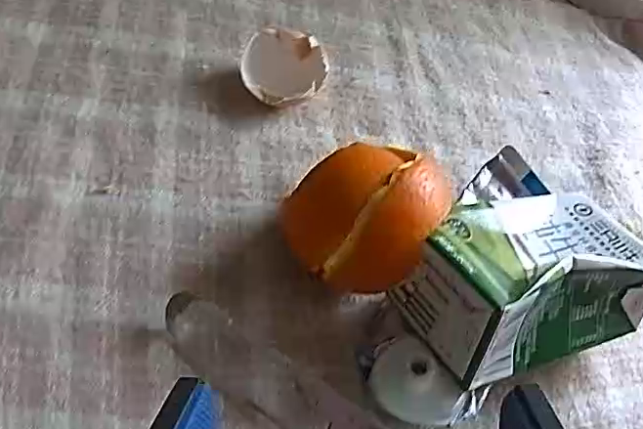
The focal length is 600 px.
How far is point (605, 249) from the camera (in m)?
0.246
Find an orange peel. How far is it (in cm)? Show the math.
Pixel: (367, 228)
Opposite edges: (313, 275), (419, 152)
Size in pixels = √((419 - 313)² + (275 - 152)²) = 162 px
Physical size ≈ 6.3 cm
Distance from the camera = focal length × physical size / size in pixels = 600 × 6.3 / 162 = 23.3 cm
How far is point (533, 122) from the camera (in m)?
0.365
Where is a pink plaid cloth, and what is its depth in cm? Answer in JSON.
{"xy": [10, 231], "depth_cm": 21.5}
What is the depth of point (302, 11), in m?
0.344
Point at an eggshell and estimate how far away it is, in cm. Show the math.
Pixel: (282, 66)
Opposite edges: (238, 67), (329, 67)
Size in pixels = 329 - 238 = 91 px
Physical size ≈ 4.4 cm
Distance from the camera = focal length × physical size / size in pixels = 600 × 4.4 / 91 = 29.0 cm
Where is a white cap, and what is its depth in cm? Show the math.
Pixel: (417, 381)
Opposite edges: (374, 349), (452, 425)
Size in pixels = √((452 - 374)² + (425 - 349)²) = 109 px
Physical size ≈ 4.2 cm
Distance from the camera = focal length × physical size / size in pixels = 600 × 4.2 / 109 = 23.1 cm
